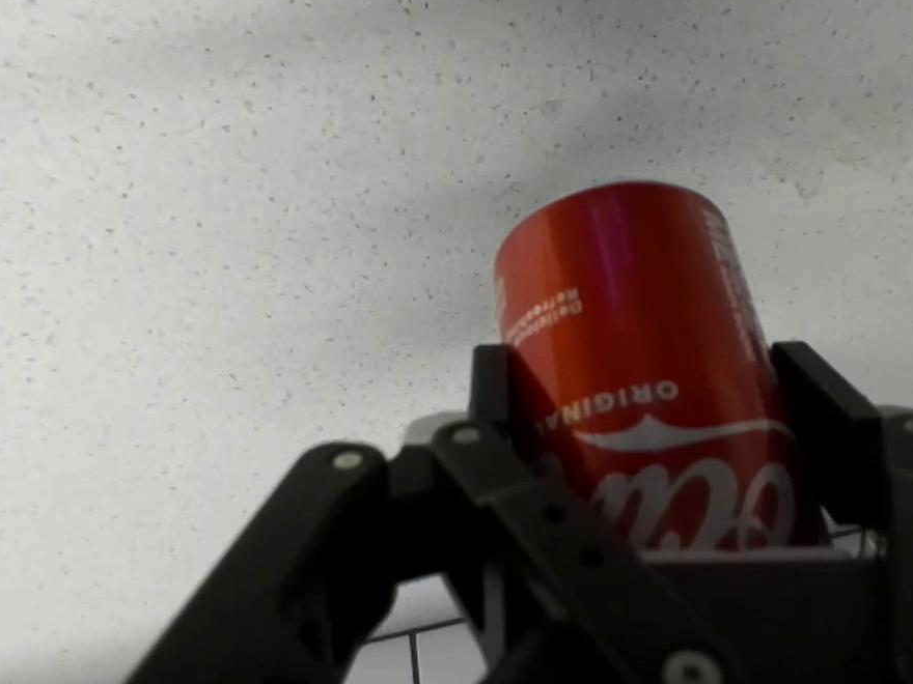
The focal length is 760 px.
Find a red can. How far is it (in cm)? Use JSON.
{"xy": [641, 379], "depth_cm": 13.7}
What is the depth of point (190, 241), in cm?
35.7
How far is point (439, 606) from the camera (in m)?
0.567
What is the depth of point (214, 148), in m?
0.334
